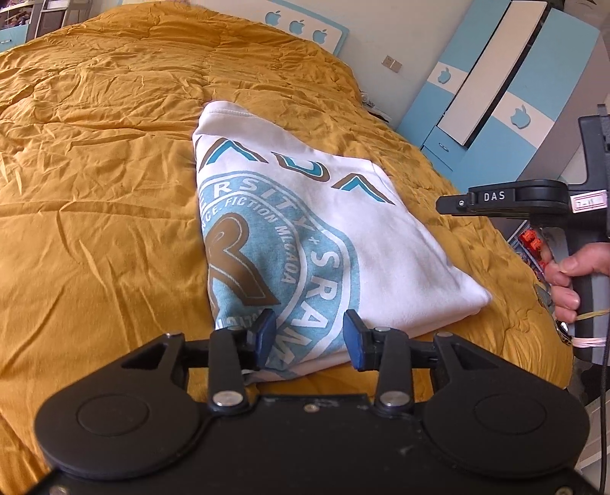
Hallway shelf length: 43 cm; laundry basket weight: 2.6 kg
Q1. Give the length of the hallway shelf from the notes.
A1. 43 cm

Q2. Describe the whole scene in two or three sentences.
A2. A white garment with blue and brown printing lies folded on a bed with a mustard-yellow cover. A black gripper with blue-tipped jaws is in the foreground, and a hand holds another black device at the right. Blue-and-white furniture with apple-shaped designs stands in the background.

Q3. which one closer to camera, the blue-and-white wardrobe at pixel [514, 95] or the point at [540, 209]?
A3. the point at [540, 209]

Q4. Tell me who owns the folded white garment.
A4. Can't tell from the photo.

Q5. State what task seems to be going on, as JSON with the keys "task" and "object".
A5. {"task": "folding or handling a garment", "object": "white printed garment"}

